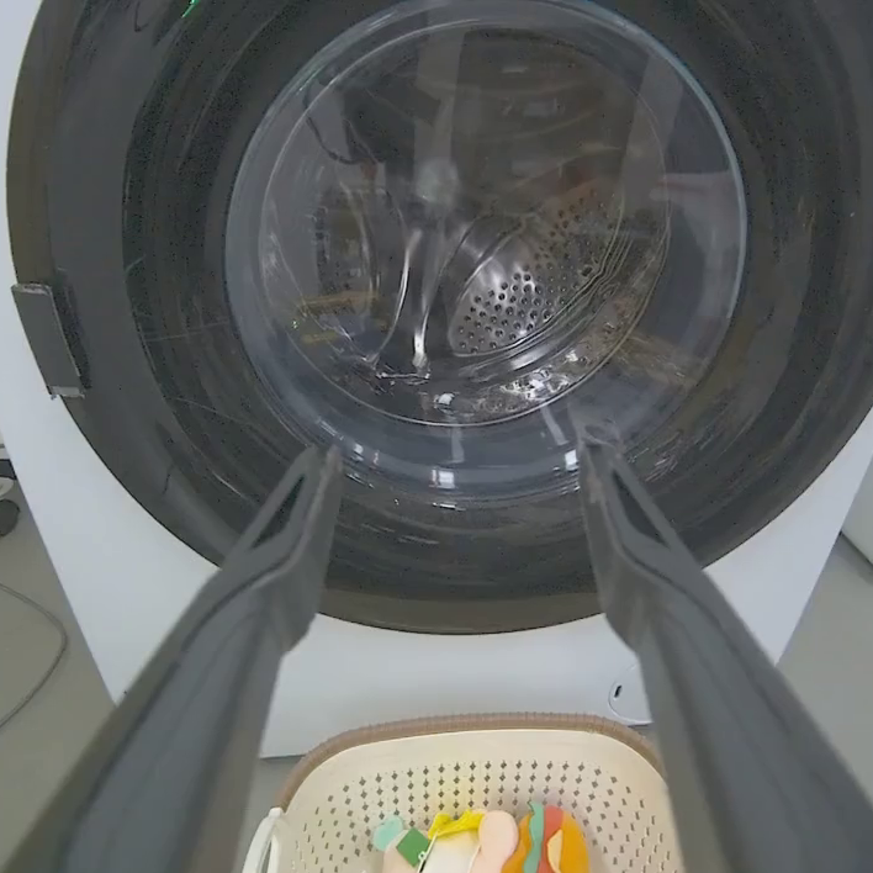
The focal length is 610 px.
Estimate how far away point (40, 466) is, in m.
0.383
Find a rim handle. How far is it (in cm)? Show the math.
Pixel: (46, 338)
Opposite edges: (29, 284), (67, 400)
Apparent span = sqrt((67 - 29)**2 + (400 - 284)**2) = 122 px
True span ~ 6.2 cm
Distance = focal length * true span / apparent span = 610 * 6.2 / 122 = 31.0 cm
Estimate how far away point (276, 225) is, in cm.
34.6
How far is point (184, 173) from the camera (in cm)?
30.1
